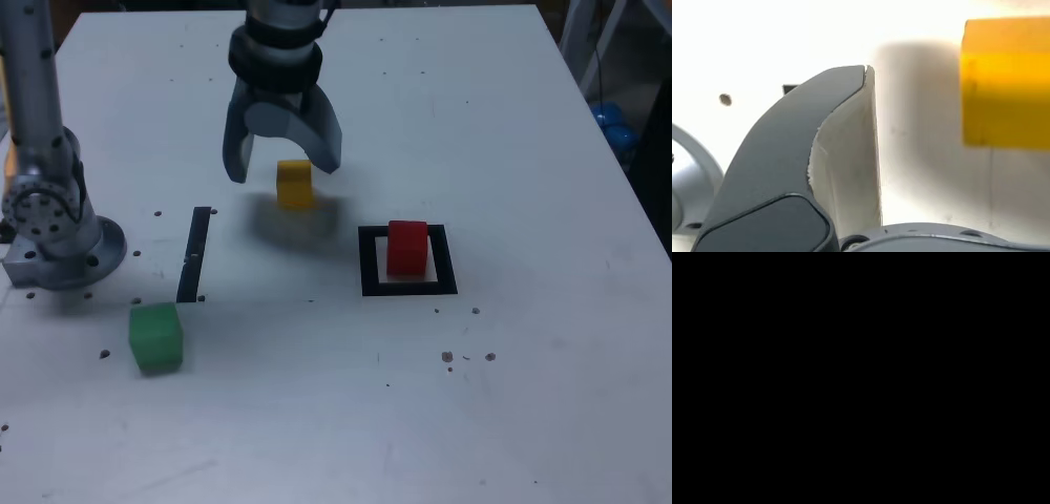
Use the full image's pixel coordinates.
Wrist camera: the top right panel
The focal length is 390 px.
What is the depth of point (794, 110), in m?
0.097
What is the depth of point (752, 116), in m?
0.235
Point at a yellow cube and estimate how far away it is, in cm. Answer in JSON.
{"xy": [1019, 82], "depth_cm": 13.9}
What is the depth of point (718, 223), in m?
0.072
